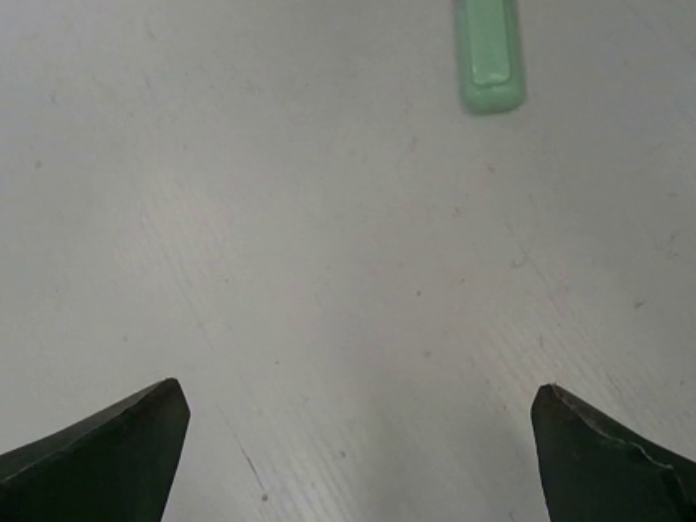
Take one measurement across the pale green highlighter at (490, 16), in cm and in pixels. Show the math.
Actual size ~ 2.3 cm
Endpoints: (457, 20), (515, 14)
Size in the image = sqrt((515 - 457)**2 + (20 - 14)**2) = 58 px
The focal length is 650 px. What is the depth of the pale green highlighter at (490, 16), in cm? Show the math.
Distance = focal length * actual size / size in the image = 650 * 2.3 / 58 = 25.8 cm
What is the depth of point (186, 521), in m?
0.251
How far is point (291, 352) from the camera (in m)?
0.256
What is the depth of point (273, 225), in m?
0.266
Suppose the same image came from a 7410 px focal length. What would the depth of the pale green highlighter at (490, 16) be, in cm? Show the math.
Distance = focal length * actual size / size in the image = 7410 * 2.3 / 58 = 293.8 cm
